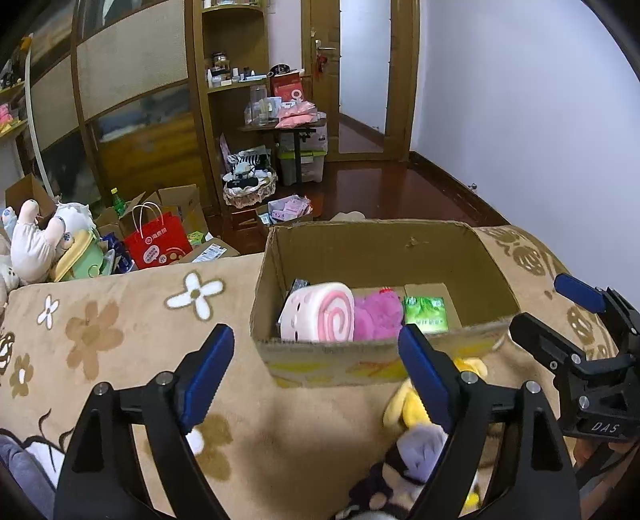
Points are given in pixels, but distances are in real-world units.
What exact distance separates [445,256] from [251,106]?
1.122 metres

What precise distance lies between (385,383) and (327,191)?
1.416 m

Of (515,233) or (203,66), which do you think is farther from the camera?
(203,66)

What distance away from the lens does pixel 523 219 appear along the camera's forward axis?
997mm

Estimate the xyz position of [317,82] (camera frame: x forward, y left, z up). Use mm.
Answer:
(1393, -7, 1248)

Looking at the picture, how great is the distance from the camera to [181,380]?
0.068 metres

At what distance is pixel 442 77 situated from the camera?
4.120 ft

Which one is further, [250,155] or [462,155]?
[462,155]

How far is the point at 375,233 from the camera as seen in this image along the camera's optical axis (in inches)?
10.96

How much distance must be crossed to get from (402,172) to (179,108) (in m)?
1.642

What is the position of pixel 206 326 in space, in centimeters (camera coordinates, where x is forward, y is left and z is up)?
(29.6, 14.6, -8.6)

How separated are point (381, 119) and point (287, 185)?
3.297 feet

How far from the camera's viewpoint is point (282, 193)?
55.13 inches

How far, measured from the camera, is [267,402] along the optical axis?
22.6 cm

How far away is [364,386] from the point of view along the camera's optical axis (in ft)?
0.782

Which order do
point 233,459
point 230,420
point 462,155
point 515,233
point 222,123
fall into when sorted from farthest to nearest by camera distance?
point 462,155 → point 222,123 → point 515,233 → point 230,420 → point 233,459

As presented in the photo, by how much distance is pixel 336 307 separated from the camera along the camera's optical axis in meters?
0.219
